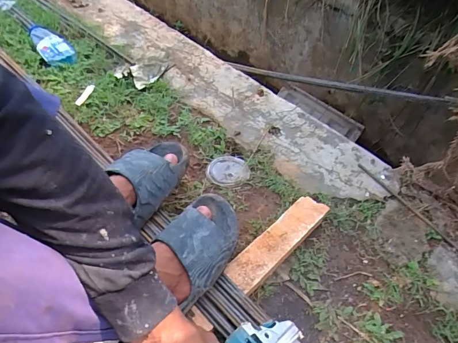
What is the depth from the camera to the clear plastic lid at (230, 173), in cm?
74.8
